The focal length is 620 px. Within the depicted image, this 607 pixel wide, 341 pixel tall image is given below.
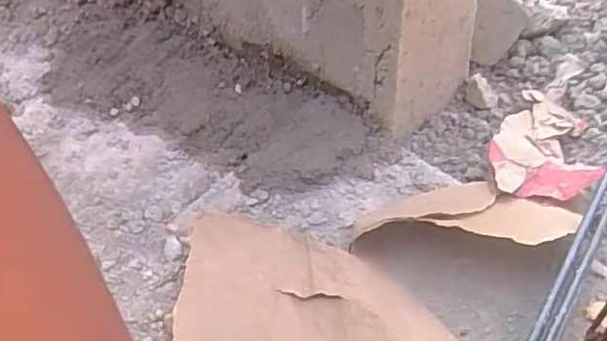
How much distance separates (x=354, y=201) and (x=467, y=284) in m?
0.12

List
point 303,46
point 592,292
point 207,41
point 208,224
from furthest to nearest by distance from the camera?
1. point 207,41
2. point 303,46
3. point 208,224
4. point 592,292

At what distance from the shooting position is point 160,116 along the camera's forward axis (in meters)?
0.66

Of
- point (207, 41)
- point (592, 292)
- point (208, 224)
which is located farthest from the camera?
point (207, 41)

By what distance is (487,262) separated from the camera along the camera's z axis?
1.654 ft

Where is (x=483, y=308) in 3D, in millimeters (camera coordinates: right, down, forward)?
(140, 108, 488)

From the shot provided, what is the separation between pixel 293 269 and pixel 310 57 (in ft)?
0.76

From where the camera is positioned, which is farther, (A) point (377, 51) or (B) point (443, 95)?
(B) point (443, 95)

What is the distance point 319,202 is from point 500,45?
0.924 ft

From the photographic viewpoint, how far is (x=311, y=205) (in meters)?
0.56

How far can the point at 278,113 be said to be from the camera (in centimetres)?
63.7

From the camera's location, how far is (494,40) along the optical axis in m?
0.67

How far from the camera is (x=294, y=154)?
0.59 meters

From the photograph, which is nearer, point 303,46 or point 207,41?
point 303,46

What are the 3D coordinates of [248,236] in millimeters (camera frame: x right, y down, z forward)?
(-47, 56, 529)

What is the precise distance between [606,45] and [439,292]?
0.35 meters

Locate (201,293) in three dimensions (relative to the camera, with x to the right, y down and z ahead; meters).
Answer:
(-0.082, 0.099, 0.500)

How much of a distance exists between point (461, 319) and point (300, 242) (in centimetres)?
14.1

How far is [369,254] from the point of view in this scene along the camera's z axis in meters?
0.51

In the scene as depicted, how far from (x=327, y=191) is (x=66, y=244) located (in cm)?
42.9

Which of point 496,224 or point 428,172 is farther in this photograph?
point 428,172

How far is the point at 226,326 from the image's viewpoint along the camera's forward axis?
0.48 metres

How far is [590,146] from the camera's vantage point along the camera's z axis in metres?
0.61
